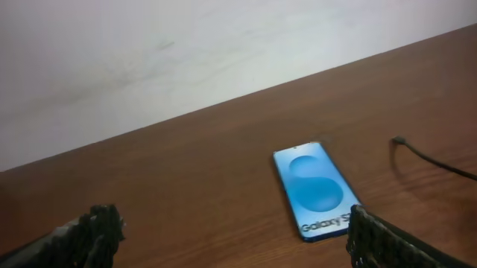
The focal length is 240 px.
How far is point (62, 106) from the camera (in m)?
0.567
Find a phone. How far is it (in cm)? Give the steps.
Location: (322, 197)
Endpoints: (289, 200), (345, 180)
Size in pixels = sqrt((345 - 289)**2 + (200 - 180)**2) = 59 px
Actual size ~ 7.4 cm
Depth = focal length * actual size / size in pixels = 240 * 7.4 / 59 = 30.1 cm
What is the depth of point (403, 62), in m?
0.550
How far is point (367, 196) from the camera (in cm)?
28.2
